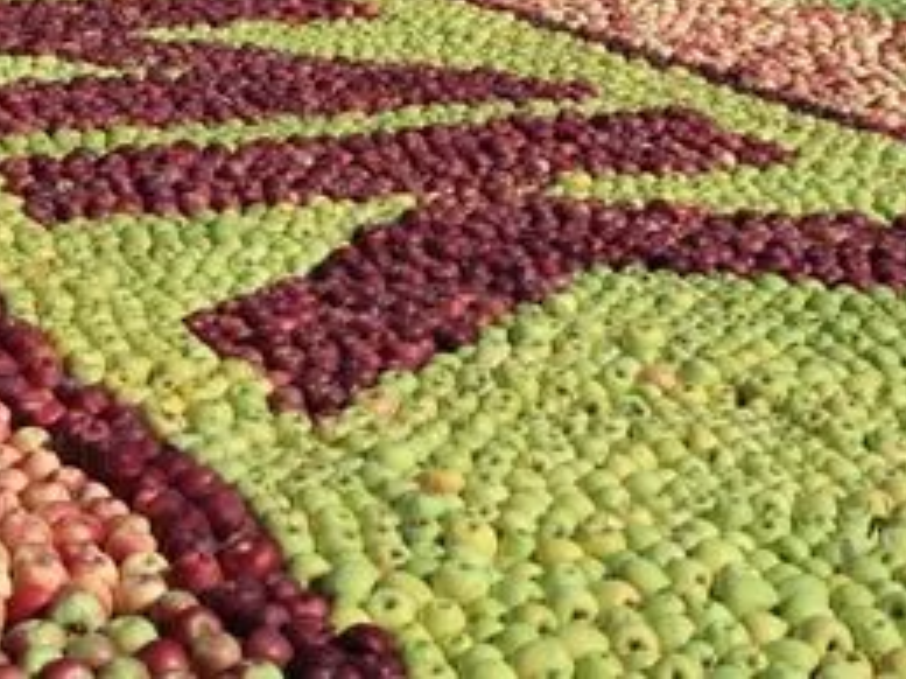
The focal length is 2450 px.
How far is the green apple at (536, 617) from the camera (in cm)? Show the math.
Opposite edges: (508, 619), (558, 619)
True size ≈ 6.9 cm
Apparent size = 558 - 508 = 50 px
Depth = focal length * true size / apparent size = 2450 * 6.9 / 50 = 338.1 cm
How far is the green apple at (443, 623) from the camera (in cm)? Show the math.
Opposite edges: (419, 619), (467, 619)
True size ≈ 6.6 cm
Apparent size = 467 - 419 = 48 px
Depth = focal length * true size / apparent size = 2450 * 6.6 / 48 = 336.9 cm
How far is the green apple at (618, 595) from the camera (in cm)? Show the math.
Opposite edges: (595, 595), (638, 591)
True size ≈ 6.1 cm
Apparent size = sqrt((638 - 595)^2 + (595 - 591)^2) = 43 px
Depth = focal length * true size / apparent size = 2450 * 6.1 / 43 = 347.6 cm
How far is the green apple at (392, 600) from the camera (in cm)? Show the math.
Opposite edges: (408, 573), (381, 624)
True size ≈ 8.0 cm
Apparent size = sqrt((408 - 381)^2 + (624 - 573)^2) = 58 px
Depth = focal length * true size / apparent size = 2450 * 8.0 / 58 = 337.9 cm
